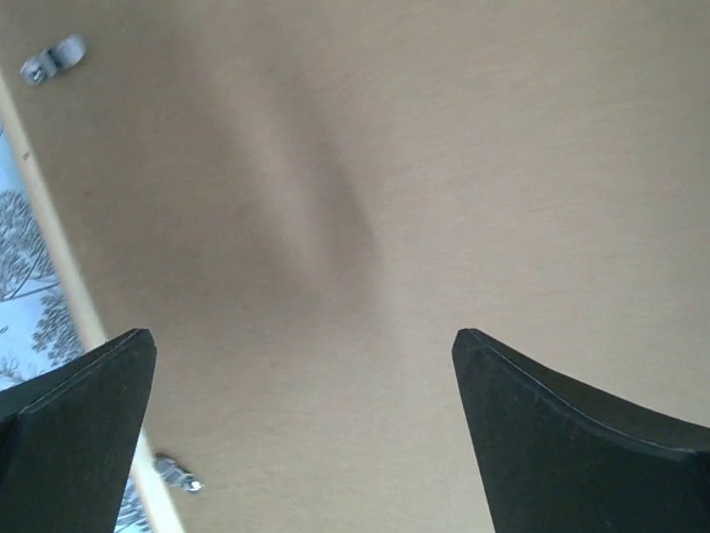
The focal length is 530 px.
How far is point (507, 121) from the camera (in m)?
0.202
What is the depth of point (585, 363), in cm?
23.4
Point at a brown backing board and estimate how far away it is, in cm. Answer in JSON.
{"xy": [363, 159], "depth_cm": 19.7}
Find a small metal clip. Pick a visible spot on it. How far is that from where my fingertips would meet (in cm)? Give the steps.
Where the fingertips would meet: pixel (306, 334), depth: about 14.9 cm
Small metal clip: pixel (65, 54), depth: about 17.6 cm
Forward = object depth - fingertip depth = 17.6 - 14.9 = 2.7 cm
Right of the fingertips: about -8.2 cm
Down from the fingertips: about -9.1 cm
Distance = sqrt(forward^2 + right^2 + down^2) = sqrt(2.7^2 + (-8.2)^2 + (-9.1)^2) = 12.5 cm
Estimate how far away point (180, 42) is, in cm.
18.0
